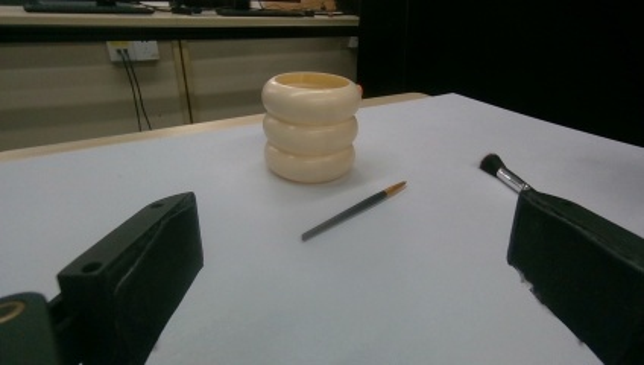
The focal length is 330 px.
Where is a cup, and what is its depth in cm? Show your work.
Position in the image: (312, 126)
Edge pixels: (263, 127), (357, 127)
Size in pixels = 357 - 263 = 94 px
Actual size ~ 9.8 cm
Depth = focal length * actual size / size in pixels = 330 * 9.8 / 94 = 34.4 cm
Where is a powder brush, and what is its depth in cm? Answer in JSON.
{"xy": [501, 174], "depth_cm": 37.5}
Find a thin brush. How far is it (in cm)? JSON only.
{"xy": [353, 210], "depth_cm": 30.7}
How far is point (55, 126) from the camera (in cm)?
122.1
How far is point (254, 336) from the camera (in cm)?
19.3
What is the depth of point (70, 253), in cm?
24.5
